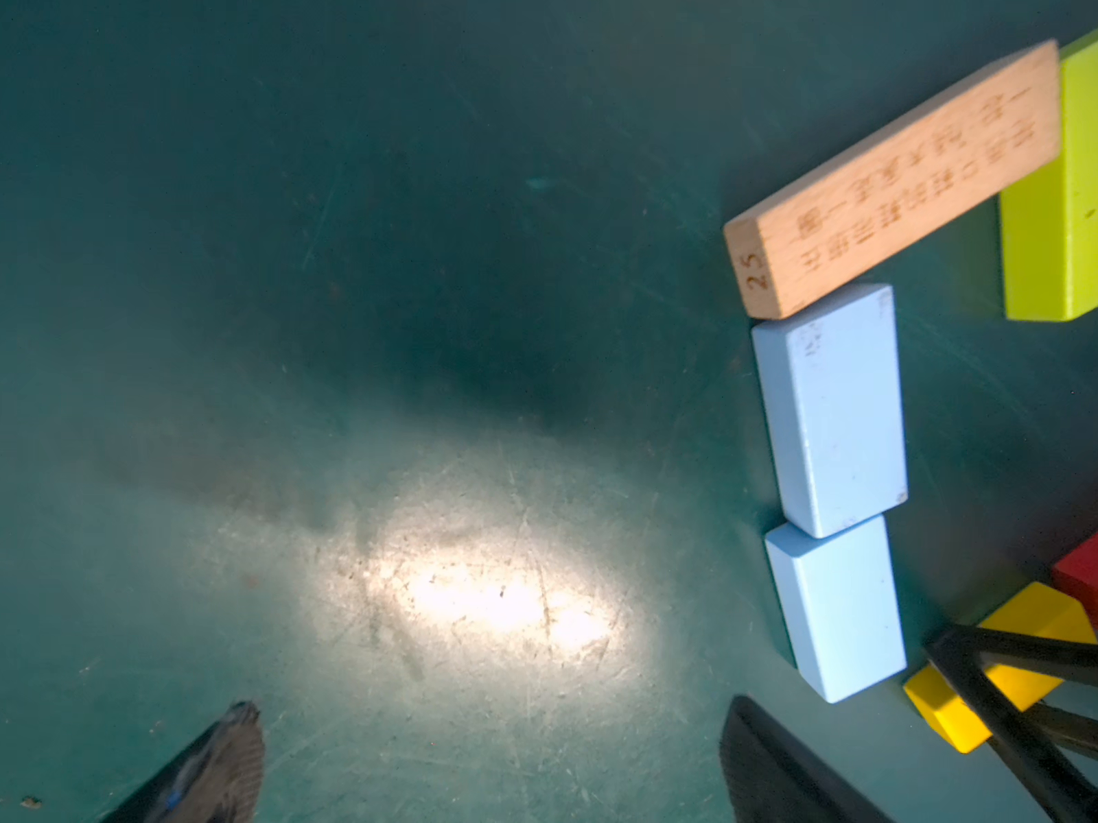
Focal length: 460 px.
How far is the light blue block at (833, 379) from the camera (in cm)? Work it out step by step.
Real span ≈ 6.2 cm
Edge pixels: (820, 301), (857, 522)
Span in pixels = √((857 - 820)² + (522 - 301)²) = 224 px
Depth = focal length · real span / span in pixels = 460 · 6.2 / 224 = 12.7 cm
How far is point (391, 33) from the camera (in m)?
0.097
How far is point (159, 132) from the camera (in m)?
0.098
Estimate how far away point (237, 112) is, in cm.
9.8
